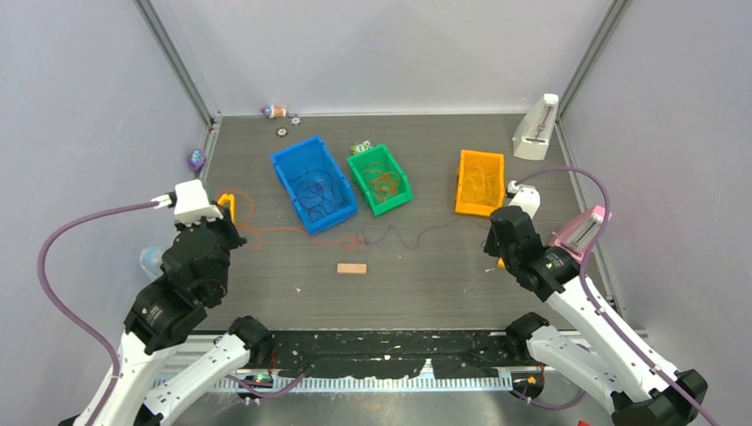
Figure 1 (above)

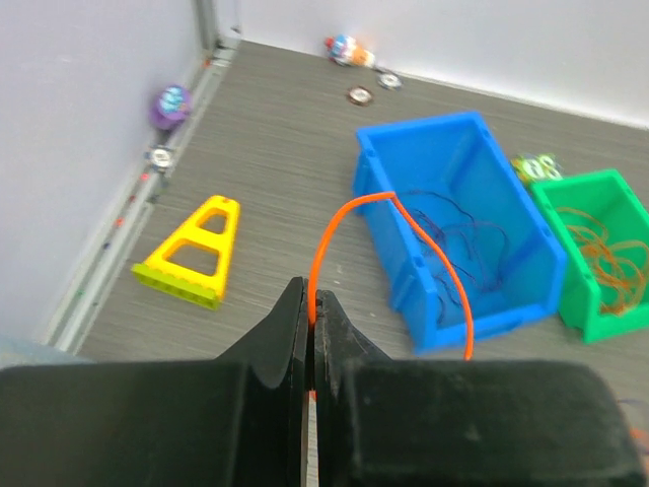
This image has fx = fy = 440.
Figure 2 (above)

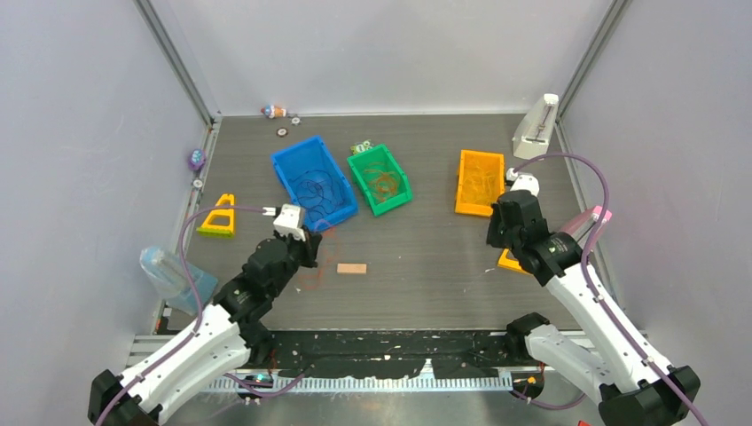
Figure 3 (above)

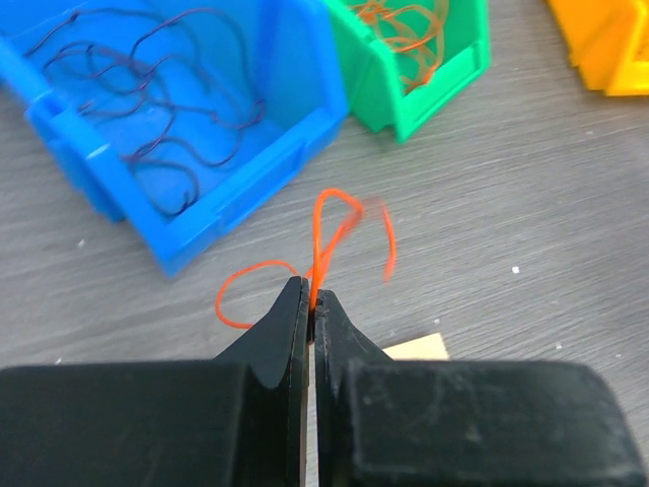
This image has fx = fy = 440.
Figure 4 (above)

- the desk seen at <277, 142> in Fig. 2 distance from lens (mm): 609
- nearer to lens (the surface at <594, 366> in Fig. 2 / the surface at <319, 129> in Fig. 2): surface at <594, 366> in Fig. 2
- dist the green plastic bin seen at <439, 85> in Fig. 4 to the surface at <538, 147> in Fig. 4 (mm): 121
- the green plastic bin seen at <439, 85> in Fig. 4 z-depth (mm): 329
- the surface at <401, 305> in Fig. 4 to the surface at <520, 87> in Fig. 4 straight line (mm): 252
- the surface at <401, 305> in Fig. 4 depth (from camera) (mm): 304
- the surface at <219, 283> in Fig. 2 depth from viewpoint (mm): 478
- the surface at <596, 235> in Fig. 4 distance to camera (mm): 362
